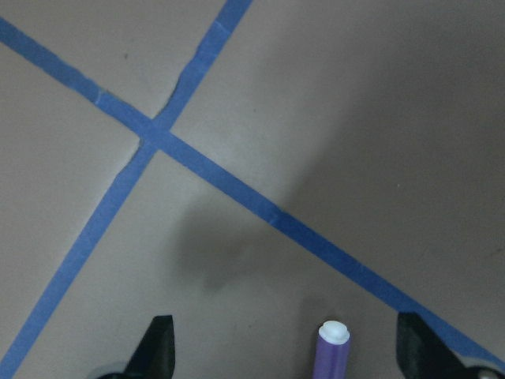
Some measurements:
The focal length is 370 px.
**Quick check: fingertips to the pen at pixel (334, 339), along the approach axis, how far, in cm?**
1.9 cm

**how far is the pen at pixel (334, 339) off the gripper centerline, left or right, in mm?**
27 mm right

